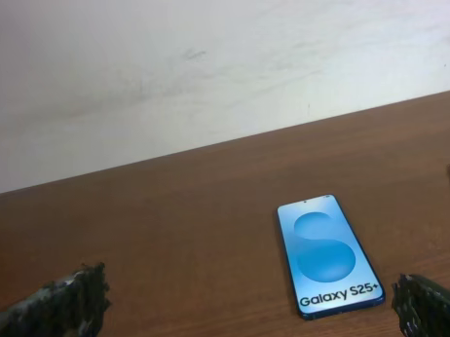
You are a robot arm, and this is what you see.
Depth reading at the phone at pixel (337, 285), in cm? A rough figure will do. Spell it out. Twenty-eight centimetres.
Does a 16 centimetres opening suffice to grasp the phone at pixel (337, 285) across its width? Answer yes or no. Yes.
